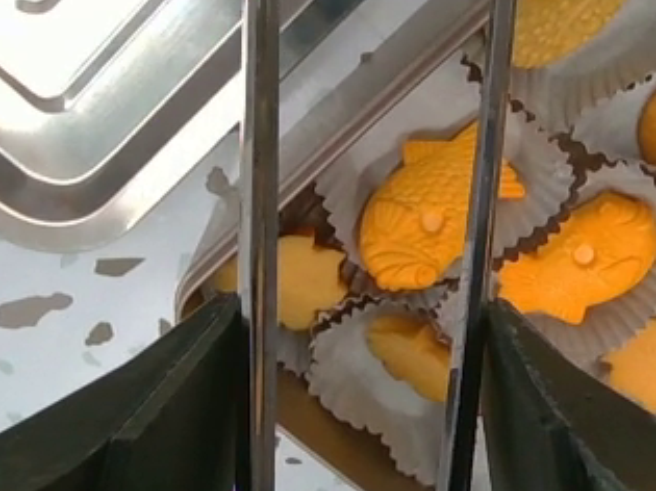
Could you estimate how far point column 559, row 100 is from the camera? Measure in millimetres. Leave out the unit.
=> 243
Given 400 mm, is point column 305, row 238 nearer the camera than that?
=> yep
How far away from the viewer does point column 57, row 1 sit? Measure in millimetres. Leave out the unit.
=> 256
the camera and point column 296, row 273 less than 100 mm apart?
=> nope
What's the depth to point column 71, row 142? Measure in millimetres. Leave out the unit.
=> 278
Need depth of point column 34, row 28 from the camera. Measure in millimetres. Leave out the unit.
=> 261
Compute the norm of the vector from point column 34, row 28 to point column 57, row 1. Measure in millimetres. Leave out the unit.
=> 12
